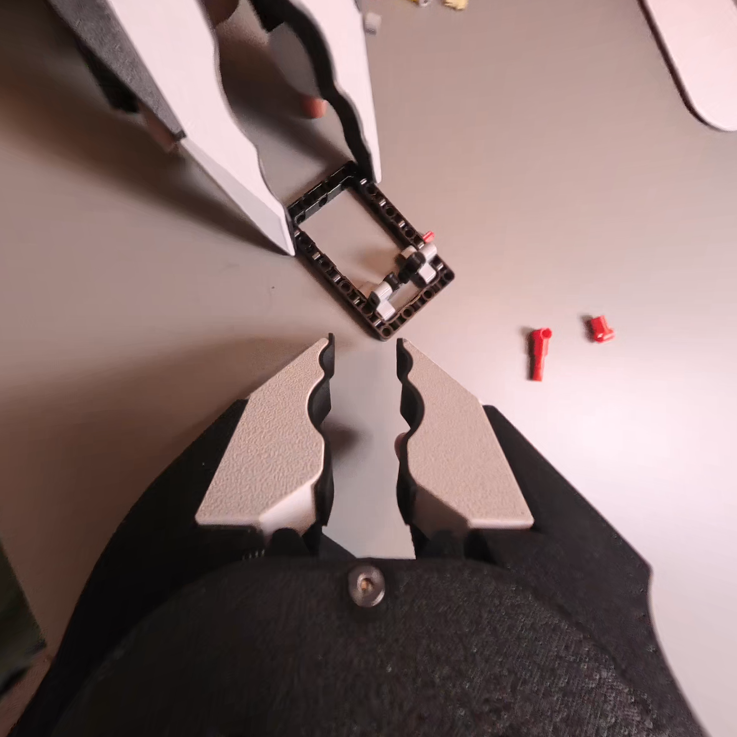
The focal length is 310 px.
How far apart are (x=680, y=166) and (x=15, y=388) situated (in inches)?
16.24

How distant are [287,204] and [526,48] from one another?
0.626 ft

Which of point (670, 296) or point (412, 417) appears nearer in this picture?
point (412, 417)

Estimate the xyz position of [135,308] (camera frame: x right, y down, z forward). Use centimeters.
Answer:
(-11.9, -3.1, 15.8)

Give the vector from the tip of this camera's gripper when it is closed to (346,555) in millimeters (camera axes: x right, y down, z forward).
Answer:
(-11, 108, 3)

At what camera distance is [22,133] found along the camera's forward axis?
0.158 metres

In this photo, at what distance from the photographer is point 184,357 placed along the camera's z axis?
15.9 centimetres

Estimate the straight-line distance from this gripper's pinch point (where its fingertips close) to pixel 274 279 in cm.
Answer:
6.4

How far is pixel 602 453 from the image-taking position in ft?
0.605

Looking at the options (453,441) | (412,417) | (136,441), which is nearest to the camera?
(453,441)

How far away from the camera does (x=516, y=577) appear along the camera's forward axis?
1.99 inches

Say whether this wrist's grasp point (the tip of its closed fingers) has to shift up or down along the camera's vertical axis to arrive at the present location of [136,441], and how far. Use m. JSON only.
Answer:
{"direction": "down", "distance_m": 0.051}

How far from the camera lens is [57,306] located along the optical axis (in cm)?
15.4

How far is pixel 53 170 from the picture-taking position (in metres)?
0.158

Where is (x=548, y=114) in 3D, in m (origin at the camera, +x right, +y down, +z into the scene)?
(0.116, -0.164, 0.200)

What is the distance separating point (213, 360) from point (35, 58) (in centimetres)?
18.2

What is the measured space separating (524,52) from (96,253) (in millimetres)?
285

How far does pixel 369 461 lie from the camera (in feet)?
0.547

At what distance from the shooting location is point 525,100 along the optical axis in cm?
19.8

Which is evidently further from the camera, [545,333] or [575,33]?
[575,33]

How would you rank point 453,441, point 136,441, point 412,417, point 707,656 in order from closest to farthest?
point 453,441
point 412,417
point 136,441
point 707,656

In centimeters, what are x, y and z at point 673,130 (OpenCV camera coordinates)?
(20.8, -16.3, 21.2)

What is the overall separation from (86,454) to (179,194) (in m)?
0.140

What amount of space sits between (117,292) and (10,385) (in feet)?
0.211

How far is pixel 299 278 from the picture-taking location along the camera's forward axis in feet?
0.560

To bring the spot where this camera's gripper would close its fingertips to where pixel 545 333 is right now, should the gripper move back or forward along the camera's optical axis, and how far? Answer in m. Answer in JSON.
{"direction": "forward", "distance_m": 0.028}

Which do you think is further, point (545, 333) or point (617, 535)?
point (545, 333)
